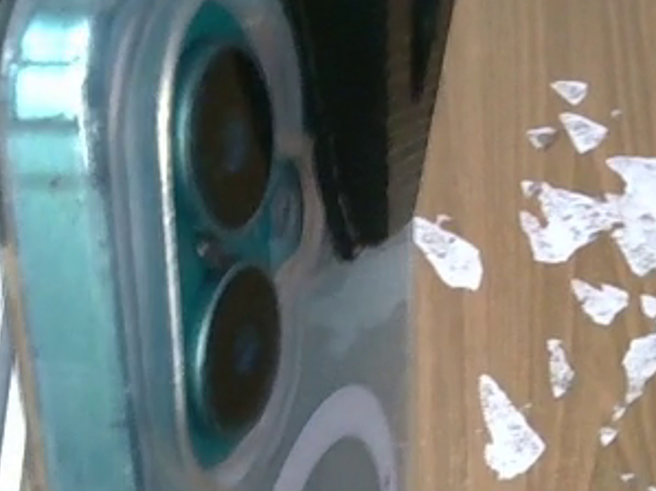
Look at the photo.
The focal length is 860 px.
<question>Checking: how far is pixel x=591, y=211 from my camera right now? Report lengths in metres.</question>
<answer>0.290 metres.</answer>
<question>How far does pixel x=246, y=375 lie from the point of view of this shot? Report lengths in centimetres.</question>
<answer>7.3 centimetres.</answer>
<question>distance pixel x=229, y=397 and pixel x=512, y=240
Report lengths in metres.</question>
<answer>0.234 metres.</answer>
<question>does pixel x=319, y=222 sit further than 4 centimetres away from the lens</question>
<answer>Yes.</answer>
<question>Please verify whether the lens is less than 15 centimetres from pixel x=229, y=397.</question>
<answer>Yes.</answer>
